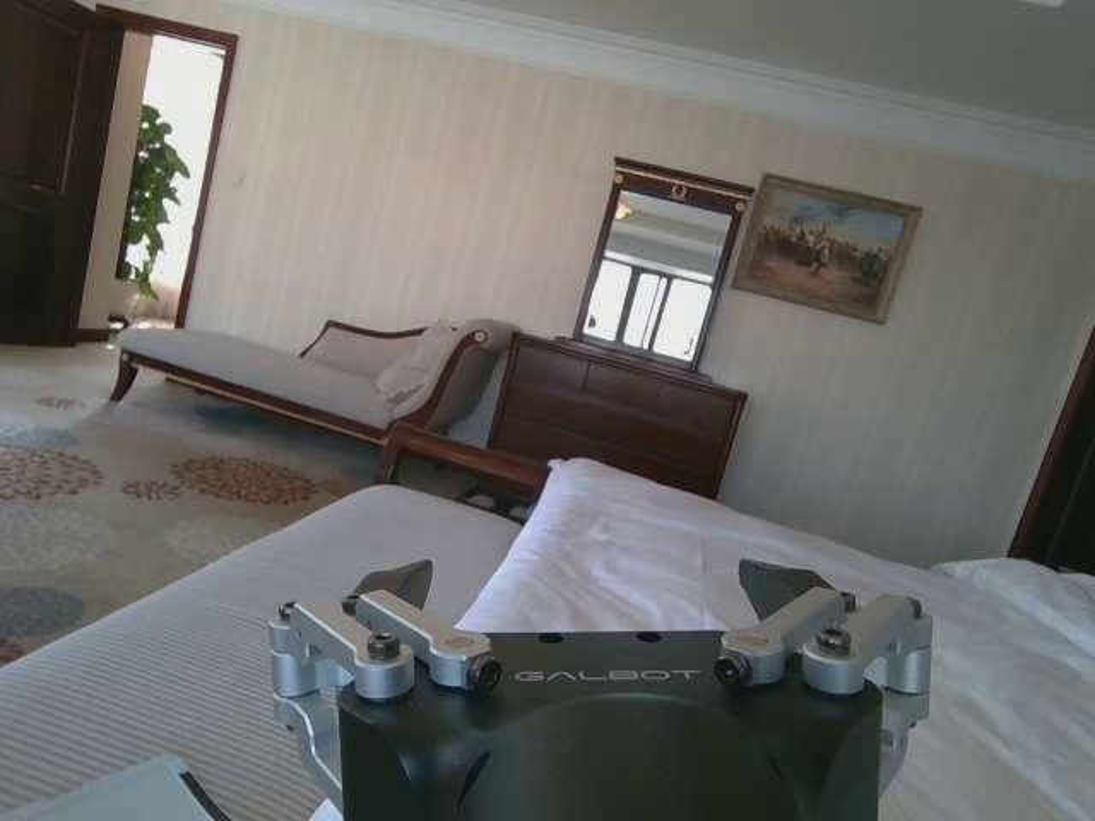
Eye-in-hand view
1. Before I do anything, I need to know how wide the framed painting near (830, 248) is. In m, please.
around 0.816m
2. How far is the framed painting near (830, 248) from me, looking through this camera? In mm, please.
around 3487mm
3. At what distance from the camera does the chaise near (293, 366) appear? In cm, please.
around 351.4cm
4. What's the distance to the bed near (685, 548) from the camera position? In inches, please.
around 49.6in
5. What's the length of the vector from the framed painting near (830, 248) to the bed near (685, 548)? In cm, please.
around 277.3cm
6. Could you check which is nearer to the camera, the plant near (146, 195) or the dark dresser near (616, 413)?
the dark dresser
